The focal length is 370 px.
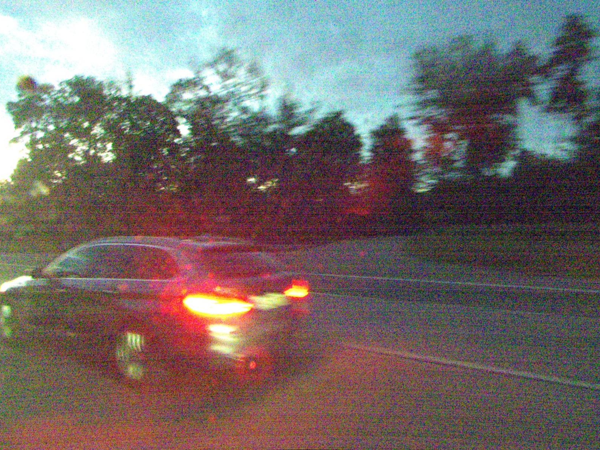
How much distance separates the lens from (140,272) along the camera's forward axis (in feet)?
13.8

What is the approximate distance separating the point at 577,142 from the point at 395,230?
2194 centimetres

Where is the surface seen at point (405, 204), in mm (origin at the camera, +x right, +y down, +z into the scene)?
(14604, -2697, 50845)

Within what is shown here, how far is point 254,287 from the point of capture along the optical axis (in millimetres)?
3232

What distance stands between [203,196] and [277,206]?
357 inches

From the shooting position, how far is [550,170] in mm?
47152

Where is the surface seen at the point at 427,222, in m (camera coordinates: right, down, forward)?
(16.64, -0.28, 47.75)

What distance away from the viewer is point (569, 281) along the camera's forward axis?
12.5m

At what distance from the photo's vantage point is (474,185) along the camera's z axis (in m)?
46.2

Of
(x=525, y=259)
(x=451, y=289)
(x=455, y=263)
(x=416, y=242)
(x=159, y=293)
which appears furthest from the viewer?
(x=416, y=242)

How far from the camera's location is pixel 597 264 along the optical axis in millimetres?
14513

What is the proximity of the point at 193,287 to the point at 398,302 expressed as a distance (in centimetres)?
638

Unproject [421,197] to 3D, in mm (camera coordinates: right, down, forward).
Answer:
(19645, -4269, 59087)

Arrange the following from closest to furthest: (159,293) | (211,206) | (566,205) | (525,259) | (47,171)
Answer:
(159,293) → (525,259) → (211,206) → (566,205) → (47,171)

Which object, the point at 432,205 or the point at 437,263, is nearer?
the point at 437,263

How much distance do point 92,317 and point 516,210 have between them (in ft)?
178

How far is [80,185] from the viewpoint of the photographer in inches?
2689

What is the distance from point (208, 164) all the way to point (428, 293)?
122 ft

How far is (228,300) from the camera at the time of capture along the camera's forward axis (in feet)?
10.1

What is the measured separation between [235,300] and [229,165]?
46863 millimetres

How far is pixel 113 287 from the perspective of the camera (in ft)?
13.4

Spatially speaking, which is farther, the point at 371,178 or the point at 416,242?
the point at 371,178

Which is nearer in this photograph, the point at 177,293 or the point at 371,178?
the point at 177,293
